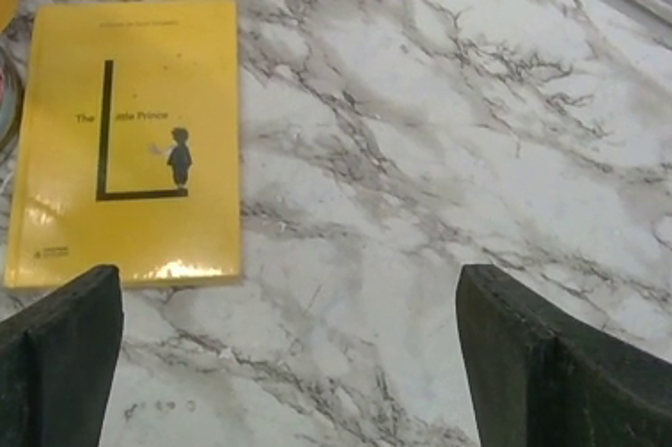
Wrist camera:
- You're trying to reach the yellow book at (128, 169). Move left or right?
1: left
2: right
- 1
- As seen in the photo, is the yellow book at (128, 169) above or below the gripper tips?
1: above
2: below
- 1
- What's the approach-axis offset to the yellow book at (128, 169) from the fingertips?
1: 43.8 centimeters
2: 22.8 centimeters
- 2
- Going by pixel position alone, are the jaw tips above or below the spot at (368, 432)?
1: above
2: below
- 1
